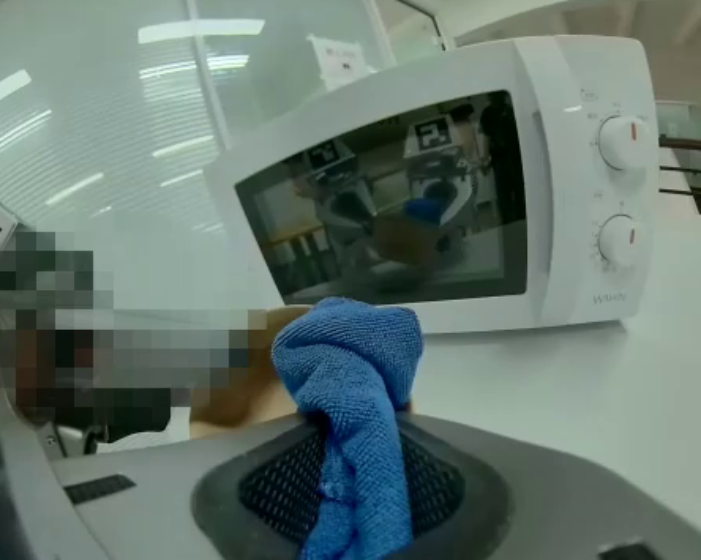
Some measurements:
blue cloth position in the image	(x=349, y=357)
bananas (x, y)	No bananas in view.
white microwave (x, y)	(x=431, y=199)
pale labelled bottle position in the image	Pale labelled bottle not visible.
